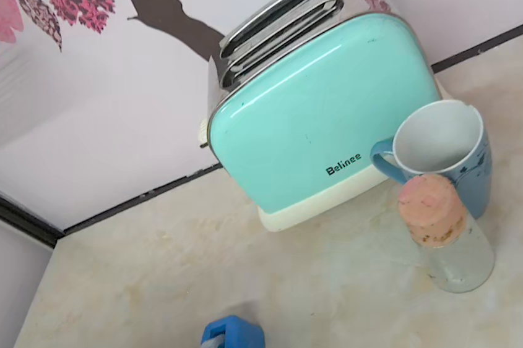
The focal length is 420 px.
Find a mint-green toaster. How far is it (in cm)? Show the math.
Location: (314, 120)
Endpoints: (226, 170), (408, 25)
Size in the image = sqrt((408 - 226)^2 + (170 - 25)^2) = 233 px
Physical size: about 24.0 cm
Depth = focal length * physical size / size in the image = 420 * 24.0 / 233 = 43.3 cm
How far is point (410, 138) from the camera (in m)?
0.413
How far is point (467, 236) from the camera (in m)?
0.352
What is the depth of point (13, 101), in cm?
69.5
